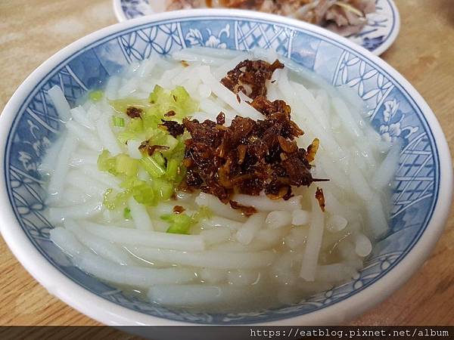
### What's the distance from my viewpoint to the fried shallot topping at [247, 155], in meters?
0.219

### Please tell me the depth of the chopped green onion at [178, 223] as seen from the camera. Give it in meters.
0.217

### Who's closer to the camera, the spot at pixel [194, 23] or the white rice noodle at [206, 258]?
white rice noodle at [206, 258]

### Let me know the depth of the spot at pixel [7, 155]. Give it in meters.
0.216

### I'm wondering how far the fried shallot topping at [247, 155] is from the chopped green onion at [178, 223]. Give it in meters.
0.033

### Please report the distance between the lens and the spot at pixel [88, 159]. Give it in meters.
0.243

